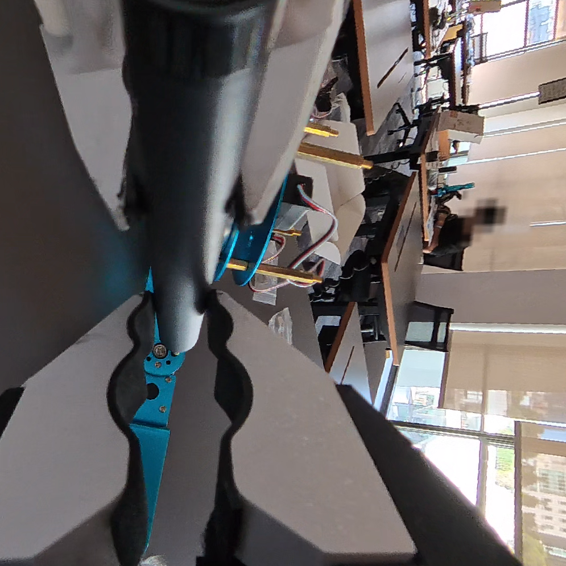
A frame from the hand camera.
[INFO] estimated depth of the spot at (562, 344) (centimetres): 489.2
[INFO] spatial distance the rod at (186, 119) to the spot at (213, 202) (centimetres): 2.1
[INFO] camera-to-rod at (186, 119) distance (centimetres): 6.2
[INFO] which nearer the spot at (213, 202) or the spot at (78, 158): spot at (213, 202)
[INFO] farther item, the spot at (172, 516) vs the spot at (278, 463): spot at (172, 516)
